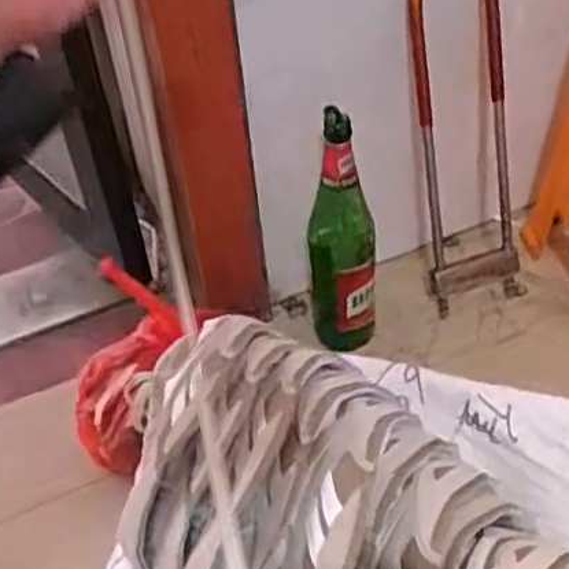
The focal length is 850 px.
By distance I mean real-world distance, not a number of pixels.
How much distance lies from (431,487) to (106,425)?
0.382 m

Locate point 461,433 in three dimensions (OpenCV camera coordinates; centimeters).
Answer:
(15.2, 12.9, 71.8)

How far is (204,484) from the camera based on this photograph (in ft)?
1.964

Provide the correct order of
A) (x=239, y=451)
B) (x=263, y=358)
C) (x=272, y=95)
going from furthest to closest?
1. (x=272, y=95)
2. (x=263, y=358)
3. (x=239, y=451)

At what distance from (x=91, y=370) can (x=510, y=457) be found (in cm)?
42.9

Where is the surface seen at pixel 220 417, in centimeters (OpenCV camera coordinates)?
(-4.8, 9.9, 63.3)

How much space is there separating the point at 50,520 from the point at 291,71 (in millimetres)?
563

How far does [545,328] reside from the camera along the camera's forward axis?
97.3cm

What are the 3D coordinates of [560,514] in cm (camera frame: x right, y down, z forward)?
(22.8, 19.1, 68.0)

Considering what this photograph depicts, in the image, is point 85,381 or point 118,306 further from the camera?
point 118,306

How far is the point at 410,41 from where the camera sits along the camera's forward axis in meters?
0.959

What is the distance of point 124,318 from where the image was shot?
3.205 feet

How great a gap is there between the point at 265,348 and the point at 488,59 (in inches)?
20.82

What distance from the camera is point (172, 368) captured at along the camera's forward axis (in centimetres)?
71.1

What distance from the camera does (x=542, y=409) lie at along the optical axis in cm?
69.6

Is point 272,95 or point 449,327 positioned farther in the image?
point 272,95

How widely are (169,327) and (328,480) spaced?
0.326 m

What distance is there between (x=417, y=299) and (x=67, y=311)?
15.61 inches

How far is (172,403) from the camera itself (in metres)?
0.683

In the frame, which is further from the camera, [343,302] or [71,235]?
[71,235]

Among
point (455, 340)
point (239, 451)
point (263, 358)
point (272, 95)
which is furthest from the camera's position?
point (272, 95)

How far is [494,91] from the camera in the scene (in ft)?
3.493

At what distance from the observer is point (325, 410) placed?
608 millimetres
